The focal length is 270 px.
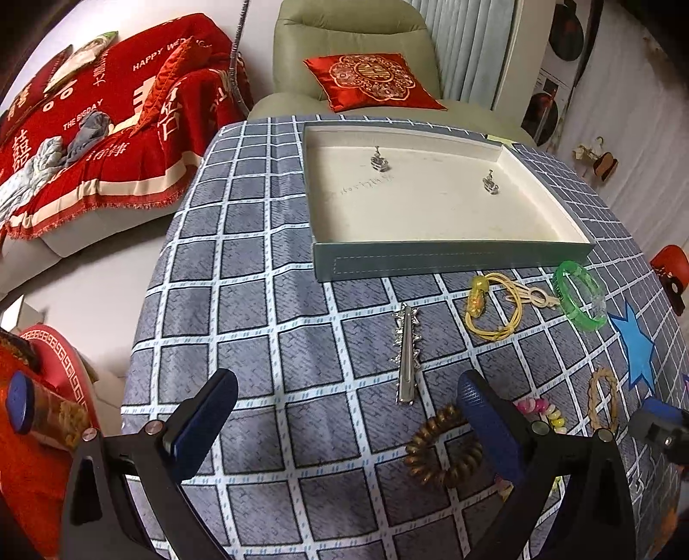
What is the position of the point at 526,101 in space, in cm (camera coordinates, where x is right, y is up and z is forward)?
(94.1, 101.7, 87.5)

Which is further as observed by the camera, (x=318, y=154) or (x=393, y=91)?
(x=393, y=91)

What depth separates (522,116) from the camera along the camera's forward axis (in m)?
0.960

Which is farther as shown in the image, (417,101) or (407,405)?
(417,101)

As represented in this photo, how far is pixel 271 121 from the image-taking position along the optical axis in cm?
34.3

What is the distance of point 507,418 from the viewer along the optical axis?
0.069 meters

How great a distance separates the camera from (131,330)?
0.707 m

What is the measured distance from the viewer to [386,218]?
0.211m

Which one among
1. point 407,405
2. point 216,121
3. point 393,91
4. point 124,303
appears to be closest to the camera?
point 407,405

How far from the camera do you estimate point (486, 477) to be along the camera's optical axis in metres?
0.107

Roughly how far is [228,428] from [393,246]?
140 millimetres

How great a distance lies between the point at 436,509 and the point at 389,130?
36.1 cm

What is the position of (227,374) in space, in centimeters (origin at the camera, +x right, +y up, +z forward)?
(-4.9, -3.3, 9.8)

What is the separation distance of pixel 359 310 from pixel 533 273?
6.56 inches

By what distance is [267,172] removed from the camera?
247 millimetres

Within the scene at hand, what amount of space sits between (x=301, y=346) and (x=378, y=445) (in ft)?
0.228

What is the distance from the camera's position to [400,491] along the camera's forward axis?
0.105 meters

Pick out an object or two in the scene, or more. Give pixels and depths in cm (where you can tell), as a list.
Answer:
- brown spiral hair tie (444,452)
- red blanket (102,147)
- yellow cord bracelet (491,310)
- green bangle (579,295)
- silver hair clip (405,353): 14.5 cm
- red cushion (370,80): 68.1 cm
